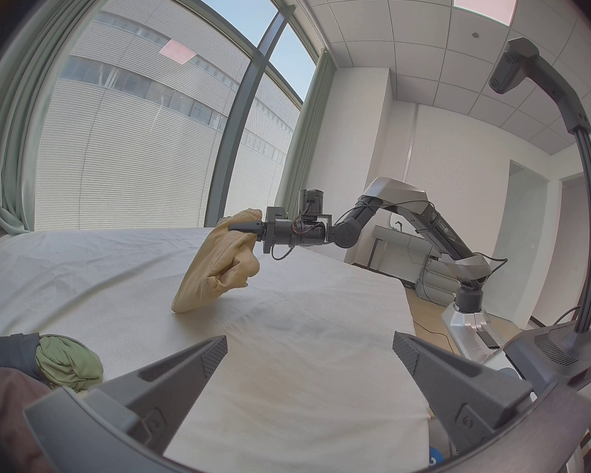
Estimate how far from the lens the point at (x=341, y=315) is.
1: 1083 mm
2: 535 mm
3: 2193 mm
2
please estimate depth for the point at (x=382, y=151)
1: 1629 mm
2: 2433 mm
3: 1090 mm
2
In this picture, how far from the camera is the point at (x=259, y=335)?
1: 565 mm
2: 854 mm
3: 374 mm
3
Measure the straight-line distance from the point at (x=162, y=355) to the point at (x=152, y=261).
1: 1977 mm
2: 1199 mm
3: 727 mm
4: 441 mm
4
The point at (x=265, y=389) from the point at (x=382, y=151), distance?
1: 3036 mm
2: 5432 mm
1
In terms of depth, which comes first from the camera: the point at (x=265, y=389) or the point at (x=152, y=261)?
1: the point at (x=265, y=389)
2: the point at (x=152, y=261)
1
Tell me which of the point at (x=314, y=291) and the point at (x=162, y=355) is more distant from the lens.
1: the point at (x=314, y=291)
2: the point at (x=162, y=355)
1
